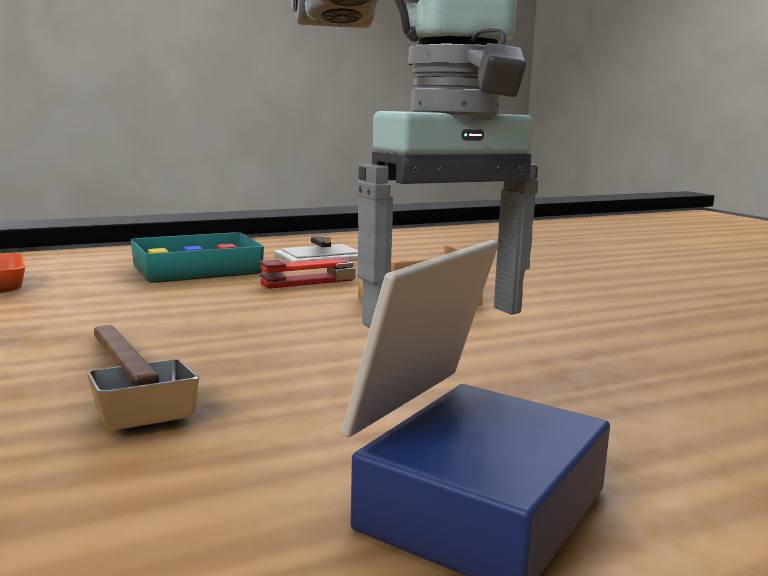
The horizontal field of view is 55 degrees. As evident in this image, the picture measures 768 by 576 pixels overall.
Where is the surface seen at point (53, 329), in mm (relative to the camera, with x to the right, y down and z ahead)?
(-384, 48, 850)

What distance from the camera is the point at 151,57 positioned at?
12.445 feet

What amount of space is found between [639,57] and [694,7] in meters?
0.397

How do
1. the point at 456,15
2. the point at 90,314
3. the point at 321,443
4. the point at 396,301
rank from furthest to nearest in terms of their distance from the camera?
the point at 90,314, the point at 321,443, the point at 456,15, the point at 396,301

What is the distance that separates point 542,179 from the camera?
479.4cm

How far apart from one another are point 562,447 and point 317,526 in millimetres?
166

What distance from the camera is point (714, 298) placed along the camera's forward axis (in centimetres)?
108.0

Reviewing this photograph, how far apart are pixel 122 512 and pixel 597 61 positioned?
14.134ft

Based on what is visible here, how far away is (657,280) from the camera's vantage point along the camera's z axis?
3.882 feet

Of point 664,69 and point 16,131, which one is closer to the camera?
point 16,131

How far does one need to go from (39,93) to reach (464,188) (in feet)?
8.536

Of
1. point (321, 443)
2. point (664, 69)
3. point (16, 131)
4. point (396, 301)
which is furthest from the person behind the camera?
point (664, 69)

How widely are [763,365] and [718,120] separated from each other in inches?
125.95

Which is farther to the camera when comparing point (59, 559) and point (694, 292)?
point (694, 292)

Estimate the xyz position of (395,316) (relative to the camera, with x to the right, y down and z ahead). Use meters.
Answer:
(0.007, 0.017, 0.438)

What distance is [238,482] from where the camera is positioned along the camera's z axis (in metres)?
0.525

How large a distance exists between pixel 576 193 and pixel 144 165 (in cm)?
254.6

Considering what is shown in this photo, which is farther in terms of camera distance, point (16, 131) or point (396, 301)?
point (16, 131)

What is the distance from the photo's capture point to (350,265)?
1.111 meters

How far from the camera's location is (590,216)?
1871 mm

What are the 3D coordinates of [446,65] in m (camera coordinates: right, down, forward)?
(0.042, -0.151, 0.495)

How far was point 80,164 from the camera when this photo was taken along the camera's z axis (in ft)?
12.309

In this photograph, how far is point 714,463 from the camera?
0.574m
